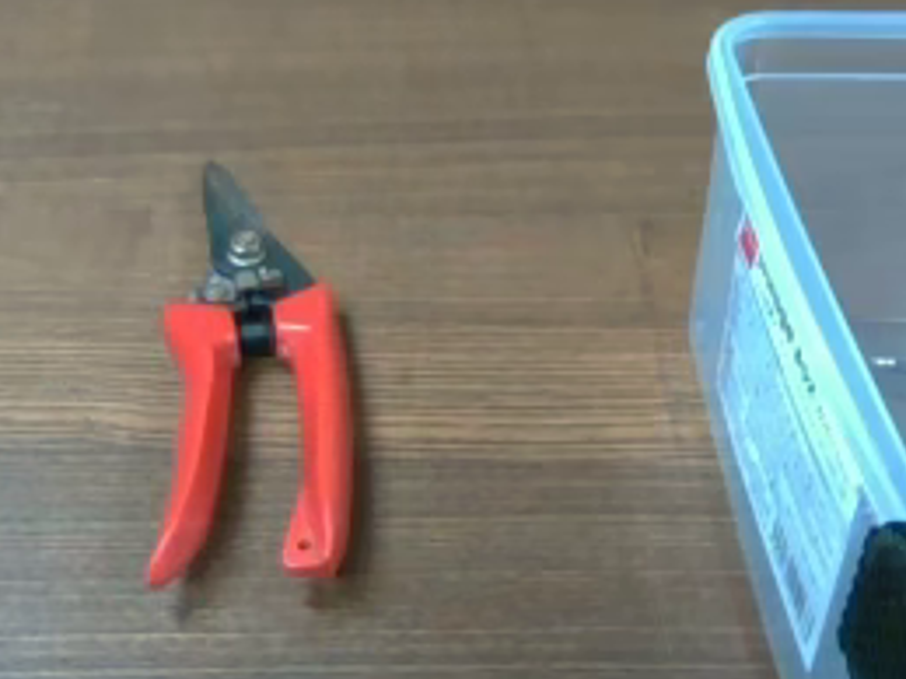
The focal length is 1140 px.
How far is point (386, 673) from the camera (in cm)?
25.6
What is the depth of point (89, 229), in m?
0.386
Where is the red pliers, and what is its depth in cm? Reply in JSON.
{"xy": [260, 313], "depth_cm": 33.8}
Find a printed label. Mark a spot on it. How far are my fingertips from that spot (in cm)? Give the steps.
Where the fingertips would meet: at (312, 578), depth ≈ 9.5 cm
Printed label: at (788, 439), depth ≈ 21.4 cm
Forward = object depth - fingertip depth = 21.4 - 9.5 = 11.9 cm
Right of the fingertips ≈ 8.9 cm
Down from the fingertips ≈ 1.6 cm
Straight-line distance = √(forward² + right² + down²) = √(11.9² + 8.9² + 1.6²) = 14.9 cm
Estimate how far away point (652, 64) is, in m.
0.459
